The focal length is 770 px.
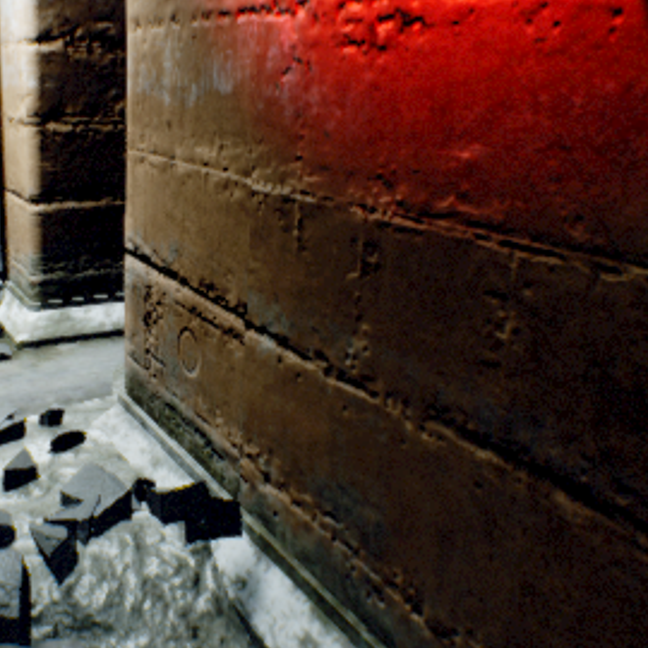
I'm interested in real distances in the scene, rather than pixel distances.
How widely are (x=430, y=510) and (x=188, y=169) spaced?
99cm

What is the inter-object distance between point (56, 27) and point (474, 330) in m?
2.49

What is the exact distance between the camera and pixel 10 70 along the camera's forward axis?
3078mm

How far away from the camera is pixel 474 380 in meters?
1.17

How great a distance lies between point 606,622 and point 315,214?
0.77m

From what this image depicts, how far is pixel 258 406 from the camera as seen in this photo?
1.69m

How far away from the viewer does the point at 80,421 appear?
8.03 feet

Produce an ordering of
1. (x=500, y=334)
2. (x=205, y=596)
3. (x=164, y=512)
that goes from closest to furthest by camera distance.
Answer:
(x=500, y=334) → (x=205, y=596) → (x=164, y=512)

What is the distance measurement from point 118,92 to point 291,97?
197 centimetres

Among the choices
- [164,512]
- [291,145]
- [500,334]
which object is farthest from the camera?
[164,512]

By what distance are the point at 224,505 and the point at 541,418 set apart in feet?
2.73

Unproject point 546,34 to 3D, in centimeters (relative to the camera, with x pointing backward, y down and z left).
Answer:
(-99, -36, -27)

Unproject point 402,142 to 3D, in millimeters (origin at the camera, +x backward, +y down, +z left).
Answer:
(-1221, -287, -113)

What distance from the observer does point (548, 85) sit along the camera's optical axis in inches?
39.4

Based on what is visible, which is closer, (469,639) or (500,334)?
(500,334)

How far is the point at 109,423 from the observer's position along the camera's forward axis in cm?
234

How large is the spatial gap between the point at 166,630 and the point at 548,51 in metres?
1.28

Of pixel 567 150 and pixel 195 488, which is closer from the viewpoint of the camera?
pixel 567 150

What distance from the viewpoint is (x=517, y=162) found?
1.06 metres

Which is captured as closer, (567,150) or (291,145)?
(567,150)

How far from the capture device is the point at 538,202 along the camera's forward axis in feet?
3.41

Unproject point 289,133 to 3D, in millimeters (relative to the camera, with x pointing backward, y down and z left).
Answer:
(-1461, -370, 74)

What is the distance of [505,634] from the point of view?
120 cm
